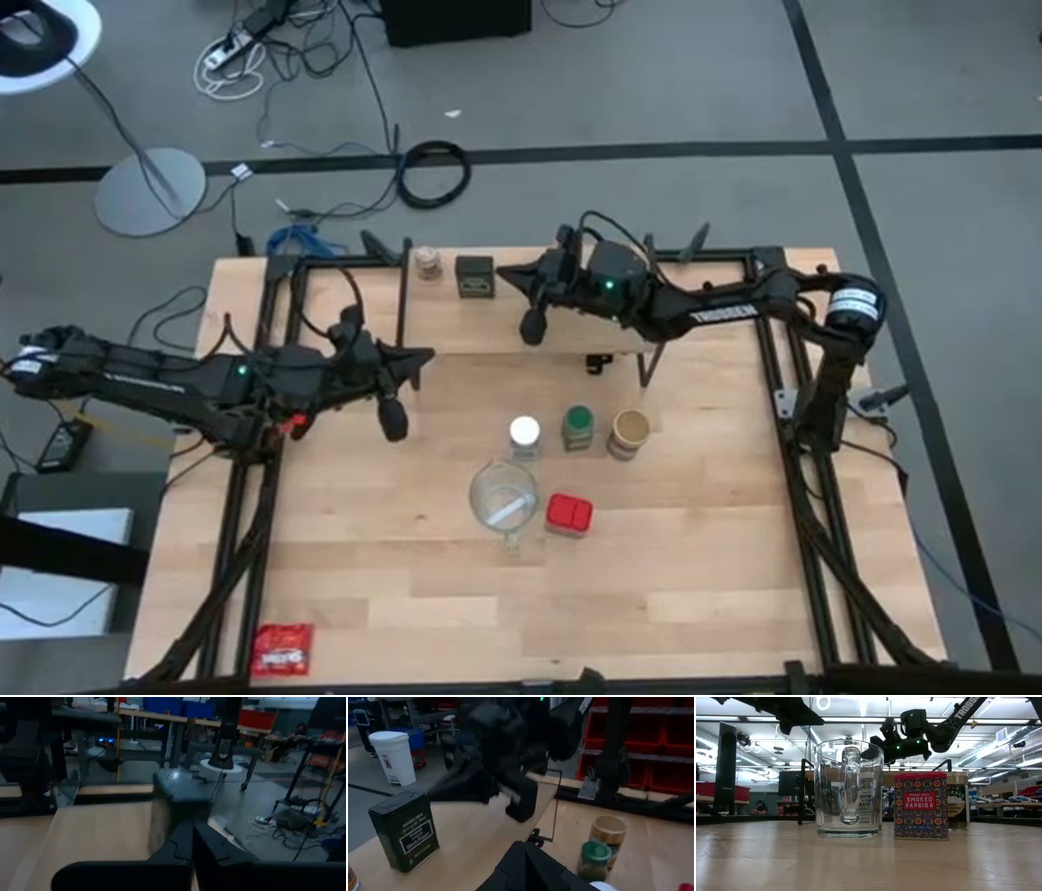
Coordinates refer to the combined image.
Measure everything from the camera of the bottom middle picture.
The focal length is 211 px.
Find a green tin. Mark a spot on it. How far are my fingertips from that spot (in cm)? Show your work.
Where the fingertips would meet: pixel (525, 852), depth: about 11.0 cm
Green tin: pixel (406, 830), depth: about 23.6 cm
Ahead = object depth - fingertip depth = 23.6 - 11.0 = 12.6 cm
Right of the fingertips: about -12.3 cm
Down from the fingertips: about -0.3 cm
Total distance = sqrt(ahead^2 + right^2 + down^2) = sqrt(12.6^2 + (-12.3)^2 + (-0.3)^2) = 17.6 cm
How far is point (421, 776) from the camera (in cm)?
287.5
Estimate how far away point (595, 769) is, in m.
0.619
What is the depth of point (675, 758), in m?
1.668
